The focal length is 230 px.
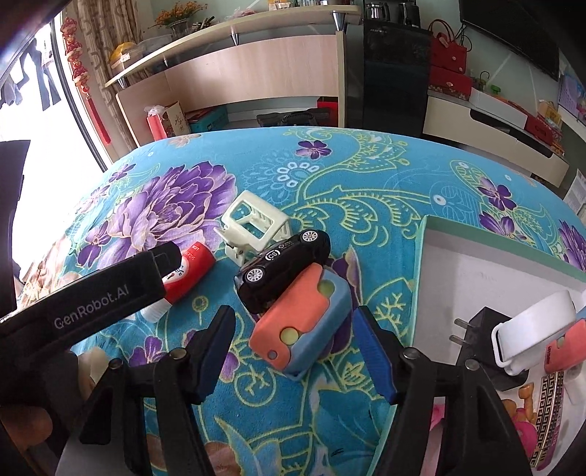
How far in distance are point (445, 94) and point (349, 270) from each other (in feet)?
4.480

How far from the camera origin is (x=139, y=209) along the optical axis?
23.8cm

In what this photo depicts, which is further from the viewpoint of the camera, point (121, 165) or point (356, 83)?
point (356, 83)

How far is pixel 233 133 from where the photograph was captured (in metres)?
0.327

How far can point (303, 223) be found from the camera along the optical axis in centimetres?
19.3

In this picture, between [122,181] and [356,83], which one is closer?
[122,181]

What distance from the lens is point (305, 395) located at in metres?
0.113

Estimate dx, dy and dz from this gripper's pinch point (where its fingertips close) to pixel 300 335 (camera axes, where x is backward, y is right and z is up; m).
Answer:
(0.008, 0.004, -0.011)

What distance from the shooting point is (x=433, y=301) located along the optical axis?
0.134 meters

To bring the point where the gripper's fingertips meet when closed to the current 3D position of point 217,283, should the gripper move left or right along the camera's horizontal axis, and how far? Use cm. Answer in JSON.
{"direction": "left", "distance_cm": 5.9}

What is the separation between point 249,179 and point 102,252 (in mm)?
204

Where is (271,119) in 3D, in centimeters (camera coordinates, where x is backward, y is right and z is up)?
(-105.1, -10.9, 71.0)

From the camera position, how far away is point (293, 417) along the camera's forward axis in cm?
10.5

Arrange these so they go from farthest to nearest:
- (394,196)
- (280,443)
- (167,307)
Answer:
(394,196)
(167,307)
(280,443)

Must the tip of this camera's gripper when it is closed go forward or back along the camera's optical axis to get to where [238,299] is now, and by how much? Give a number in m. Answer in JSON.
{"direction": "forward", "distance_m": 0.027}

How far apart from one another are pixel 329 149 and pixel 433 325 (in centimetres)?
22.1

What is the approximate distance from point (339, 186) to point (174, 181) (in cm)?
21.3

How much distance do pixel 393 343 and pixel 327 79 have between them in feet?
4.436

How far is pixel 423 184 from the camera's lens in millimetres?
204

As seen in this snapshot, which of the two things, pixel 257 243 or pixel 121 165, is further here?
pixel 121 165

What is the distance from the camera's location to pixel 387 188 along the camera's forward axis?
0.204 m

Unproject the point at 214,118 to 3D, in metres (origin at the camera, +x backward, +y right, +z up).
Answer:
(-1.321, -0.547, 0.951)

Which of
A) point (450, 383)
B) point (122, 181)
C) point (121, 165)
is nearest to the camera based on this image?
point (450, 383)

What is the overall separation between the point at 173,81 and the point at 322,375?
1.791m

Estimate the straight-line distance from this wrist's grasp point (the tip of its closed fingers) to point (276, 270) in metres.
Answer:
0.029

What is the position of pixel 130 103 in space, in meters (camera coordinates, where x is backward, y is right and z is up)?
(-0.863, -0.972, 0.901)

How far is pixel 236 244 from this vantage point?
0.530ft
